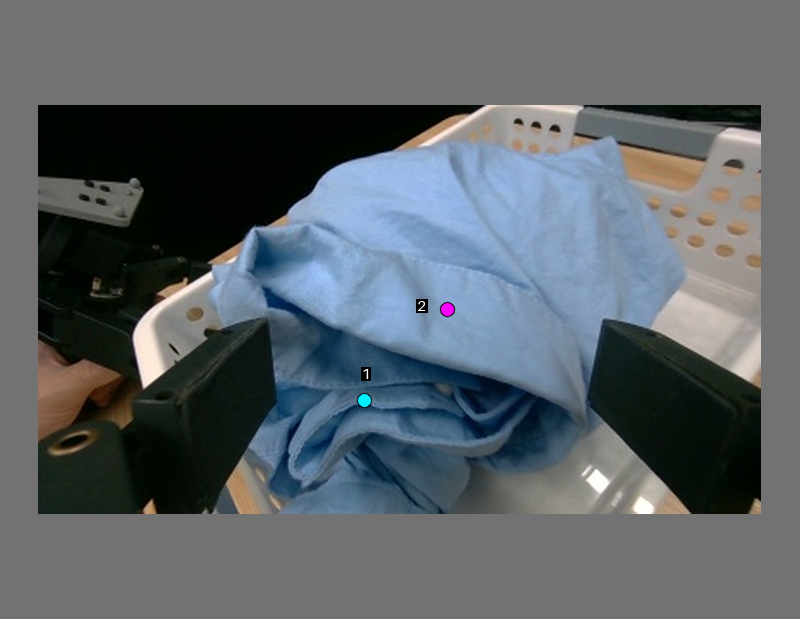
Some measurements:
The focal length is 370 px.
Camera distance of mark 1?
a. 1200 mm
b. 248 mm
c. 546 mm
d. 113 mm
d
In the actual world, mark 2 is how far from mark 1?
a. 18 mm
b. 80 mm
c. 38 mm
c
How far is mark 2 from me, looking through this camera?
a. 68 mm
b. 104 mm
b
